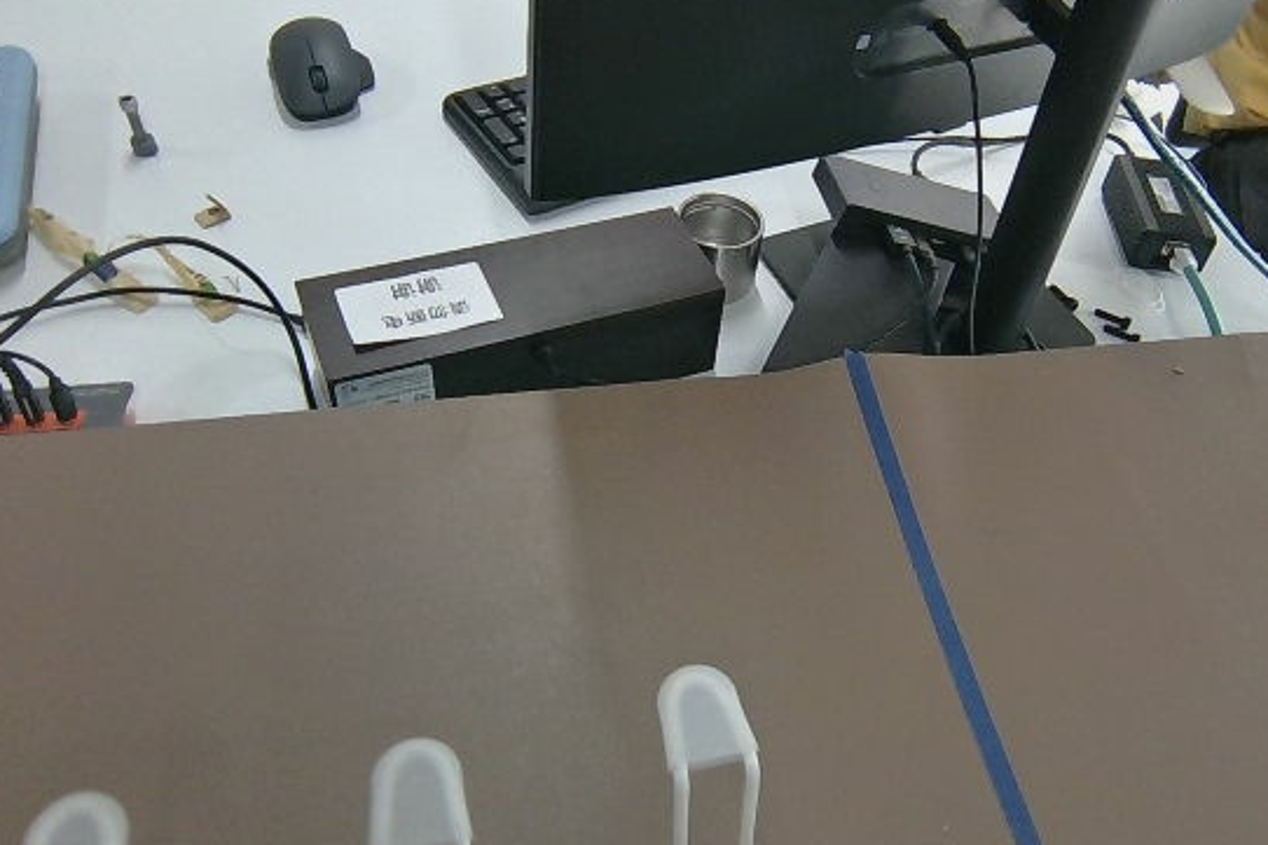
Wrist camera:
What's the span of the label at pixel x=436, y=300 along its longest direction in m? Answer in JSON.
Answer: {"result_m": 0.078}
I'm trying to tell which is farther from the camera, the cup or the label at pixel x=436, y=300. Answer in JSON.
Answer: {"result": "cup"}
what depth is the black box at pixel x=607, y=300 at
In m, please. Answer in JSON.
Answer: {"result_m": 0.612}
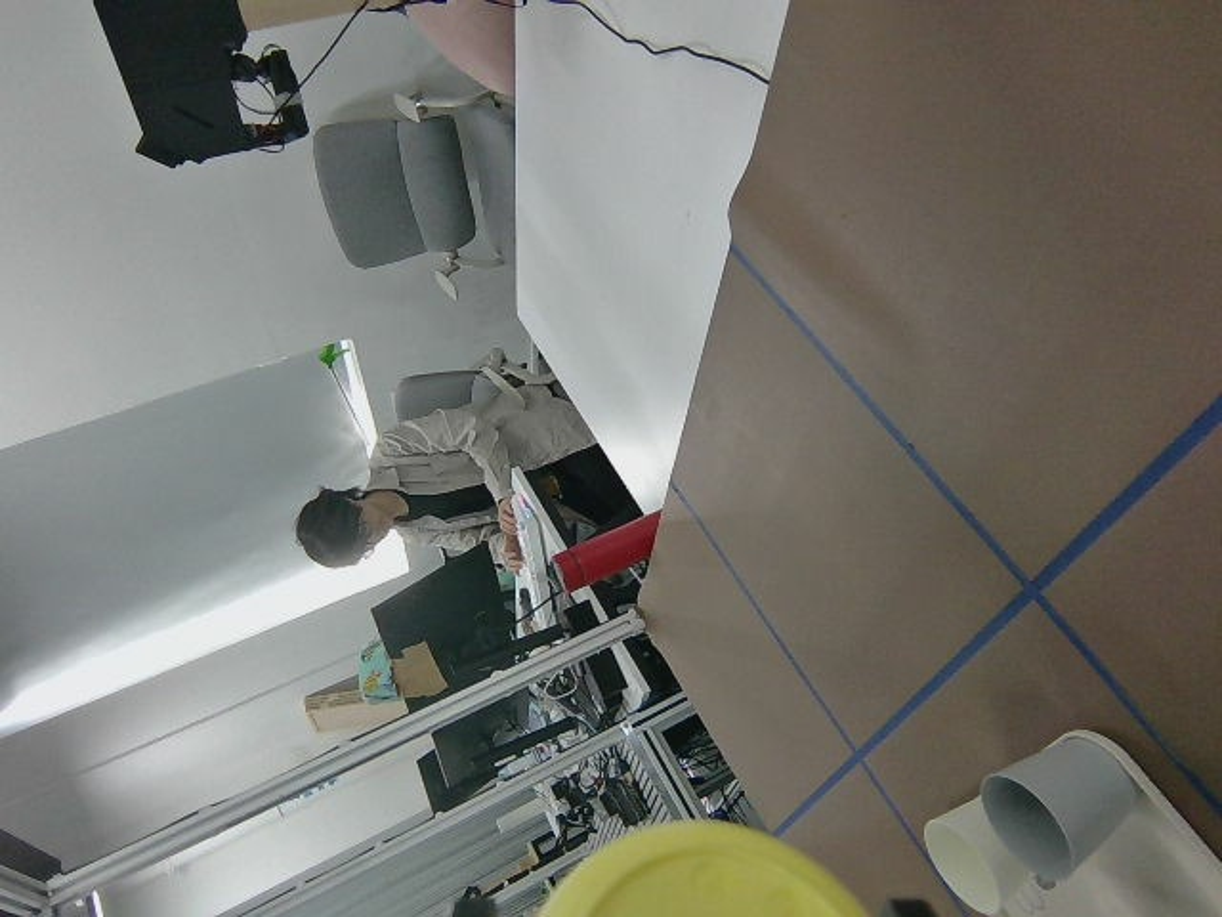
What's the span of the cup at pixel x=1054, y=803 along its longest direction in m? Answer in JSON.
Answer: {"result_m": 0.097}
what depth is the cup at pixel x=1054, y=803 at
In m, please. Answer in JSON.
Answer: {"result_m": 0.573}
